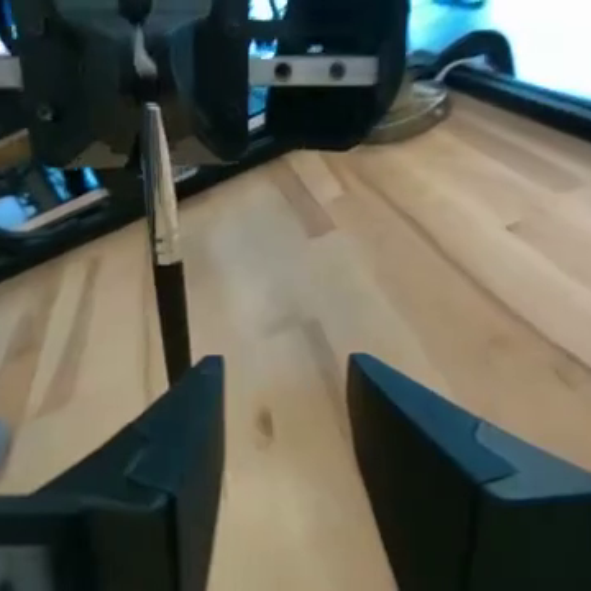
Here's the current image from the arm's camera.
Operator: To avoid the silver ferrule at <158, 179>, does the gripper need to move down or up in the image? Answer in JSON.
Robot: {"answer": "down"}
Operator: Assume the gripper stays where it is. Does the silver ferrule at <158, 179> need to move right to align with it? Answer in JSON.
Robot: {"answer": true}
